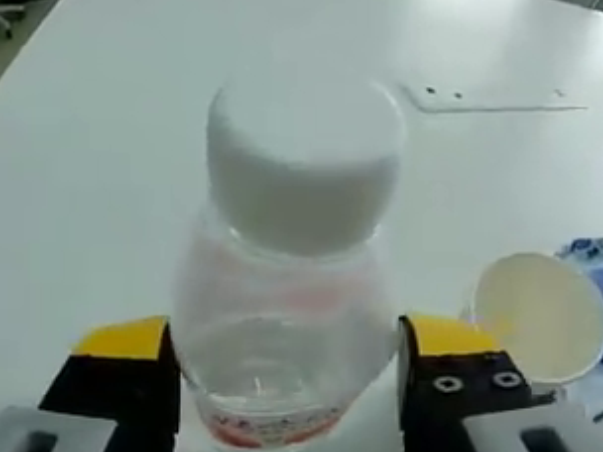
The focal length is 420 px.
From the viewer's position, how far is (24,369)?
180mm

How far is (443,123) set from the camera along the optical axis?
1.265ft

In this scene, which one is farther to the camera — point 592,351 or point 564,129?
point 564,129

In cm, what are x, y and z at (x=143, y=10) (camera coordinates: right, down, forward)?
(-22.6, -29.6, 50.3)

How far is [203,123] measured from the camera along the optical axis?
1.119 feet

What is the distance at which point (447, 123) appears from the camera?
387mm

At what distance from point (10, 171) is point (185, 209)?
5.94 inches

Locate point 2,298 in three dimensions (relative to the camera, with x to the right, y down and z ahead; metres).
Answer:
(-0.176, 0.054, 0.203)

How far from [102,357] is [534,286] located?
17.6 centimetres

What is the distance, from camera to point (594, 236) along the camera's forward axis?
0.976 feet

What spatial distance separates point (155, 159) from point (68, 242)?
0.10m

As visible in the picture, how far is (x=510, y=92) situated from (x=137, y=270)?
463 millimetres

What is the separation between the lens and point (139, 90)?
36.5 centimetres

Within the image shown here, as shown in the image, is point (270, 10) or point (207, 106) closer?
point (207, 106)

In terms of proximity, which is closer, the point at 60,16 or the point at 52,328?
the point at 52,328

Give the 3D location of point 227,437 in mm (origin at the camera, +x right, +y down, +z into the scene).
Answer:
(-23, 69, 122)

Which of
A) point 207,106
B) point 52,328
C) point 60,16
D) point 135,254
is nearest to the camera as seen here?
point 52,328

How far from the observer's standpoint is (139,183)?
0.28m

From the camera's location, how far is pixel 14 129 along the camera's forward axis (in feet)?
0.99

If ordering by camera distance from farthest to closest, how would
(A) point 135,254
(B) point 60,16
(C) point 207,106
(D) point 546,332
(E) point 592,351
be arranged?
(B) point 60,16 > (C) point 207,106 > (A) point 135,254 > (D) point 546,332 > (E) point 592,351

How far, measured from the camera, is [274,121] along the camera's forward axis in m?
0.06

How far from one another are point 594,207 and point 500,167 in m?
0.10

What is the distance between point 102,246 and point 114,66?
245mm
